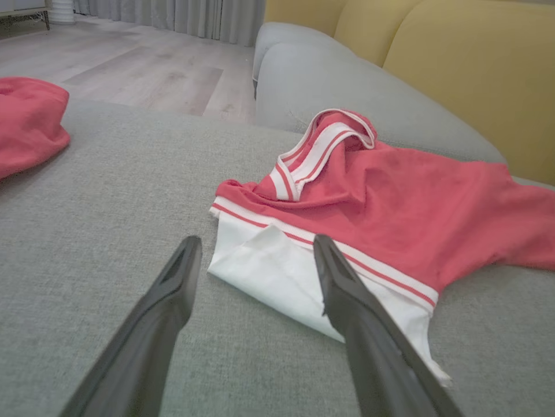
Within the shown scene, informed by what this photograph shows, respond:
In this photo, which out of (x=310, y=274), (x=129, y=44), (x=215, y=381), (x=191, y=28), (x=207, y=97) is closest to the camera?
(x=215, y=381)

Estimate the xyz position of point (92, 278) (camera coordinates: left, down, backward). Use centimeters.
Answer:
(10.6, 4.0, -15.2)

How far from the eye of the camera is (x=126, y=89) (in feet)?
4.678

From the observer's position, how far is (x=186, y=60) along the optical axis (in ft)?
7.100

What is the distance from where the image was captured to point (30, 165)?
0.200 metres

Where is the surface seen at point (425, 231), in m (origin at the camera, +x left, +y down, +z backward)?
(-0.122, 0.019, -0.239)

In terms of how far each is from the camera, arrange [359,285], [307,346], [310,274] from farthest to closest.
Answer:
[310,274]
[307,346]
[359,285]

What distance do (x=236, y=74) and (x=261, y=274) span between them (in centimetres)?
224.1

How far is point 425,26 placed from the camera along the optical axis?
121.4 centimetres

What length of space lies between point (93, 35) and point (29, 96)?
2752mm

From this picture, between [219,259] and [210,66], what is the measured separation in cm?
233.4

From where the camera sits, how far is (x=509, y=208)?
0.982 ft

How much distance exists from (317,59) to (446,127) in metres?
0.531

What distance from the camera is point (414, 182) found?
0.979 ft

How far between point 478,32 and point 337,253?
3.862 feet

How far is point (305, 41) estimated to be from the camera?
56.16 inches

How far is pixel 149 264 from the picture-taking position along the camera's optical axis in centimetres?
16.6

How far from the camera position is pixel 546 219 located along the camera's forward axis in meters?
0.296

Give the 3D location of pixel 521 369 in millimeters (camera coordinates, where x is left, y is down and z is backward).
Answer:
(-148, 97, -170)

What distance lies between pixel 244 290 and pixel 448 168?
0.287 m

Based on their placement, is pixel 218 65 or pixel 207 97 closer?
pixel 207 97

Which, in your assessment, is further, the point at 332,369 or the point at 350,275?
the point at 332,369

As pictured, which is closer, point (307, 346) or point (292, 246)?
point (307, 346)
